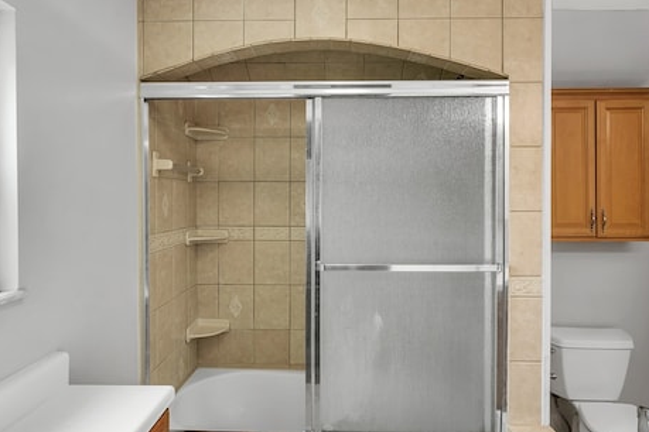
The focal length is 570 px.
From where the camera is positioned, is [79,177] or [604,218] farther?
[604,218]

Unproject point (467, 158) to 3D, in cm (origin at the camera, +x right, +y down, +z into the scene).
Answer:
(64, -26, 256)

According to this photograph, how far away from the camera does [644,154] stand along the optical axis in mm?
2900

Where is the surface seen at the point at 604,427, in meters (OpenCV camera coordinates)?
(1.30, 0.98, 2.66)

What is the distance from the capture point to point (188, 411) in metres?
3.30

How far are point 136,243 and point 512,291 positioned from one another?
1.69 m

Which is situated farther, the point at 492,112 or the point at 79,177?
the point at 492,112

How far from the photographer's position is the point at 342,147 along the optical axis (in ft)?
8.50

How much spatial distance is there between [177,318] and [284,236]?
2.77ft

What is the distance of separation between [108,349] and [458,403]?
152 cm

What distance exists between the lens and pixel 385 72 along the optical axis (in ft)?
11.1

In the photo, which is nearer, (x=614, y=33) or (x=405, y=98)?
(x=405, y=98)

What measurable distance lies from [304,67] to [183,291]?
4.99 feet

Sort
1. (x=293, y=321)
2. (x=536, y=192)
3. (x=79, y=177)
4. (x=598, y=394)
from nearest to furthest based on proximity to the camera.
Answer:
1. (x=79, y=177)
2. (x=536, y=192)
3. (x=598, y=394)
4. (x=293, y=321)

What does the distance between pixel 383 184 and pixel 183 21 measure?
1.17m

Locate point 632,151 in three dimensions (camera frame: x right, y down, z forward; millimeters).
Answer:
(1579, -330, 2905)

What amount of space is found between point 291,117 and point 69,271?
197 cm

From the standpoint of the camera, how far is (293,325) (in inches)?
146

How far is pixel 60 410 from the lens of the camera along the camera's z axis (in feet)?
5.19

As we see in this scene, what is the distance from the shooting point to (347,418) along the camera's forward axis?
2.63m

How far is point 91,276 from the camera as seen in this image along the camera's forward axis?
6.86ft

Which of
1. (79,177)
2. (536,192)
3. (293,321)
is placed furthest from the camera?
(293,321)

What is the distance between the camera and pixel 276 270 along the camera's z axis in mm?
3698
